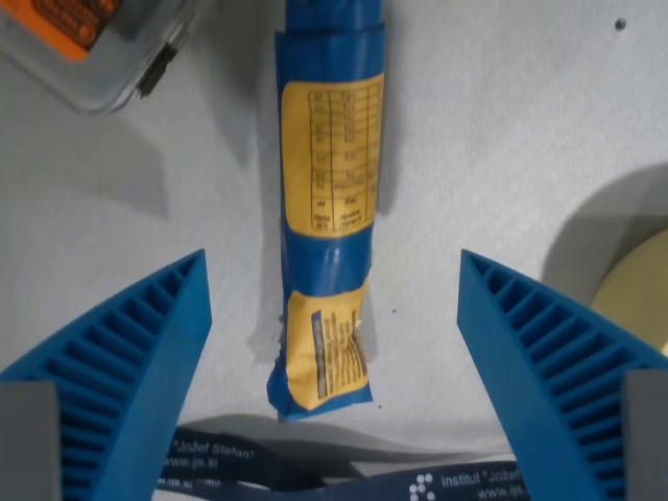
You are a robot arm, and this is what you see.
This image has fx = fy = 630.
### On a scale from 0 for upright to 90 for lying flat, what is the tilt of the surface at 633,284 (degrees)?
1

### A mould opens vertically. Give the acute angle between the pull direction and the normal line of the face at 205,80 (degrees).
0

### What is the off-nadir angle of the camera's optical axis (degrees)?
22

